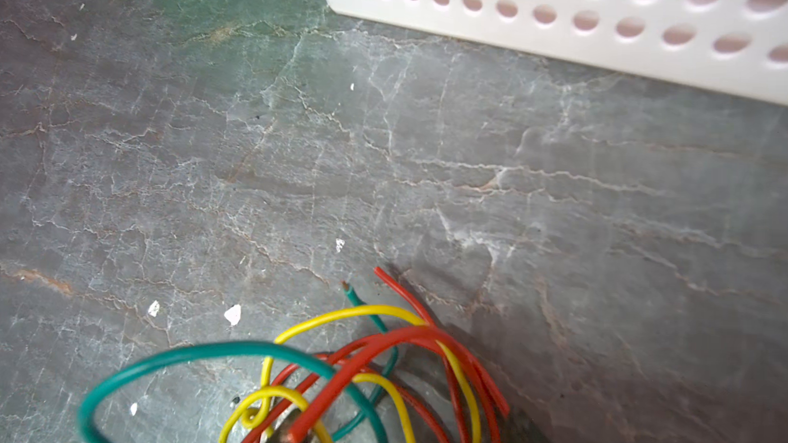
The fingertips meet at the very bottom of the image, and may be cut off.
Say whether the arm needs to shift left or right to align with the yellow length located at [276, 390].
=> left
